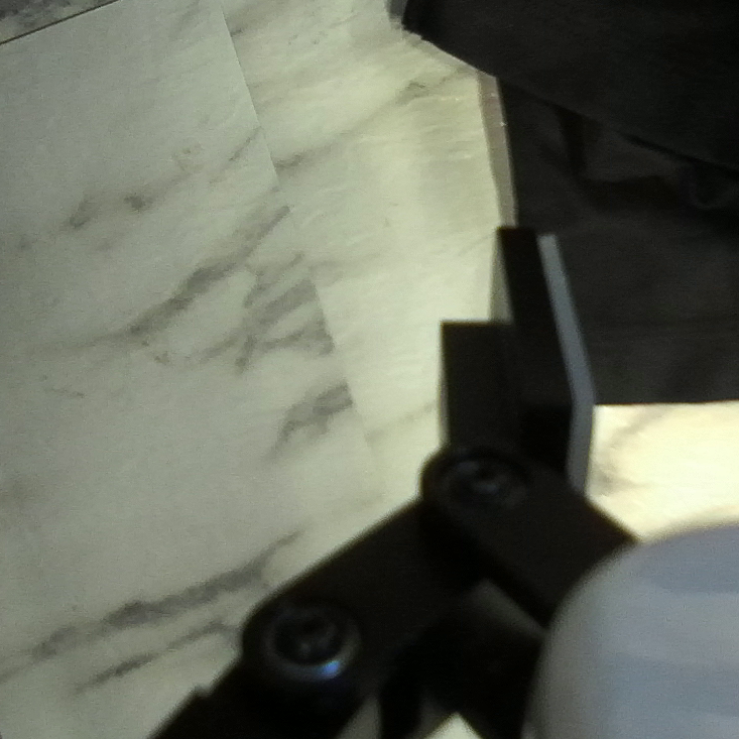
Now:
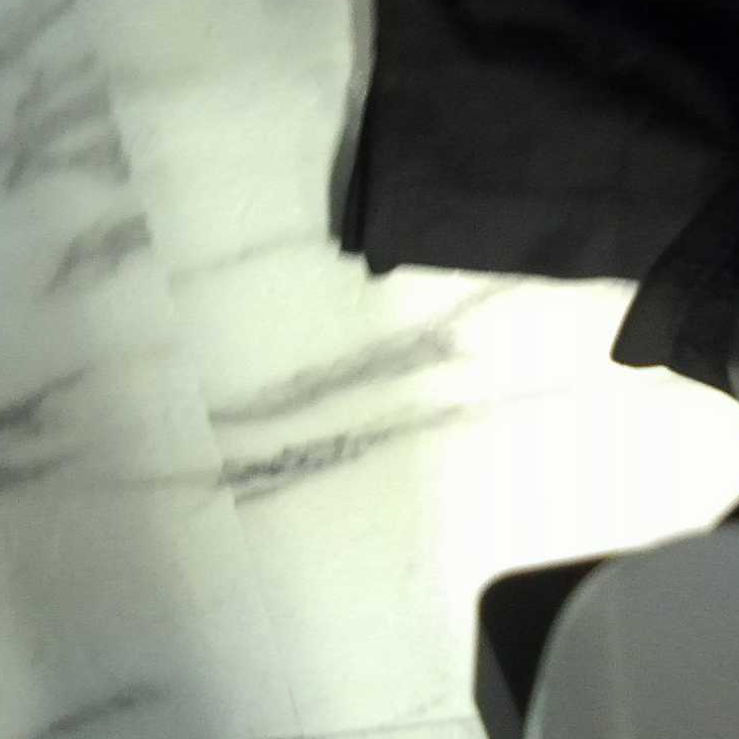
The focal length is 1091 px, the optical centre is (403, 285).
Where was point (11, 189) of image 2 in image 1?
[242, 369]
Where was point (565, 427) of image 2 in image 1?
hidden
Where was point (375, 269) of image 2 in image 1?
hidden
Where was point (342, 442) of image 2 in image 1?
hidden
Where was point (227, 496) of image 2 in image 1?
hidden
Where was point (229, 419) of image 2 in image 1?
hidden
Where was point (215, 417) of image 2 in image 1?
hidden
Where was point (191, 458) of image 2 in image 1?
hidden
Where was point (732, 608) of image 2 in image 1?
on the gripper
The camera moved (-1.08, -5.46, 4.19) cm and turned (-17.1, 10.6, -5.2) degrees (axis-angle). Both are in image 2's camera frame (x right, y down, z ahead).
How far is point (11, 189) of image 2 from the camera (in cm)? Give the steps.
Same point in image 1: (242, 369)
Lens distortion: small
Corrected for the turn = (242, 369) rotated by (17.1, -10.6, 5.2) degrees = (27, 9)
Parallax in y = 9 − 189 = -180 px
Pixels from centre = 9 − 285 = -276 px
Depth = (focal length × move down − pixels from centre × move ahead) ÷ parallax = (1091 × (-5.46) − (-276) × 4.19) ÷ (-180) = (-5956.86 − (-1156.44)) ÷ (-180) = -4800.42 ÷ (-180) = 26.7 cm
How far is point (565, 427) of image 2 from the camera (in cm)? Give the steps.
Same point in image 1: hidden, so can't triangulate
Depth ≈ 29.3 cm
